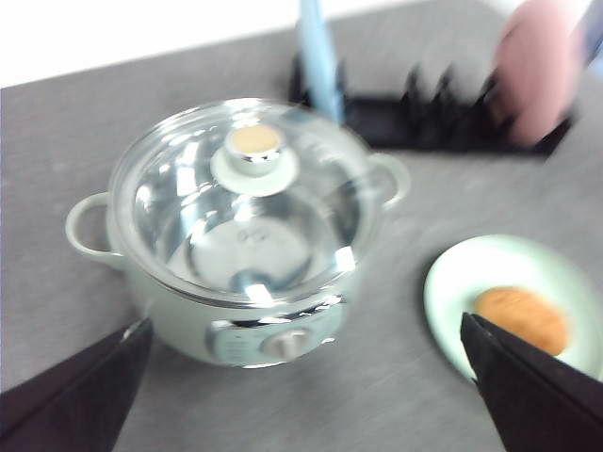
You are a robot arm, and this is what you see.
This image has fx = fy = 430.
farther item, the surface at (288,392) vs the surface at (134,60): the surface at (134,60)
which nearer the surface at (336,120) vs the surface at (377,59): the surface at (336,120)
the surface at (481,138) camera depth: 67.7 cm
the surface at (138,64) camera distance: 72.5 cm
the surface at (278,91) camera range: 72.2 cm
